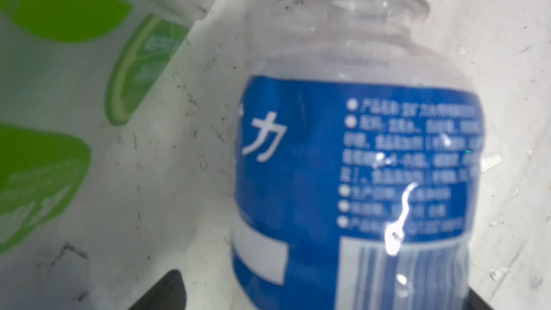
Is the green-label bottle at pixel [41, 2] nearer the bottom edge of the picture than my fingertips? No
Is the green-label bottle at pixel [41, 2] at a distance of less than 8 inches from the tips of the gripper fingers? Yes
